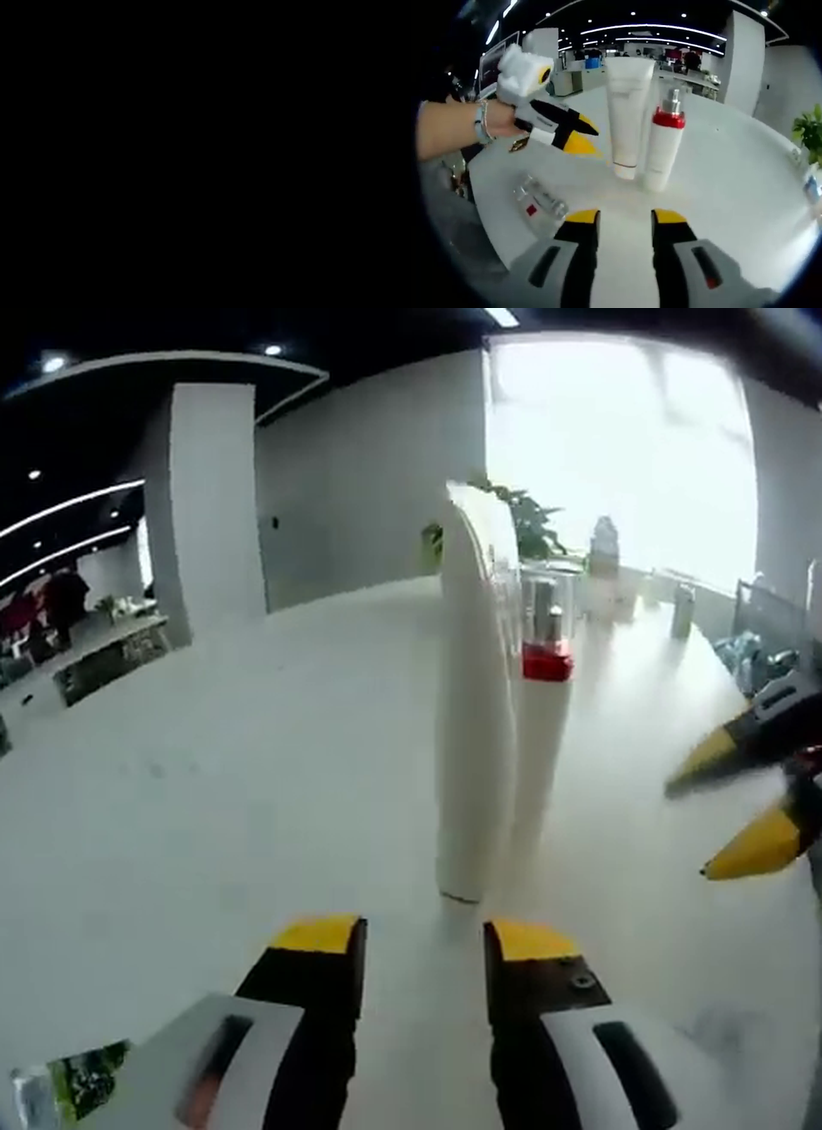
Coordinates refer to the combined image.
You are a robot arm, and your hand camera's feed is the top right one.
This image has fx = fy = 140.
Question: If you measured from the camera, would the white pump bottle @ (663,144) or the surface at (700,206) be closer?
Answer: the white pump bottle @ (663,144)

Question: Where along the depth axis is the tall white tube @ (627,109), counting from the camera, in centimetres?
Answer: around 15.5 cm

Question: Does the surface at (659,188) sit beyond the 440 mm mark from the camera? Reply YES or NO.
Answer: NO

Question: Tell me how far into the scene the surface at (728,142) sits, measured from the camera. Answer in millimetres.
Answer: around 345 mm

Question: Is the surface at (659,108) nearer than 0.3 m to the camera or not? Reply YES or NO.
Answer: YES

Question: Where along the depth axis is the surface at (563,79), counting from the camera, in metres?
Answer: around 3.045 m

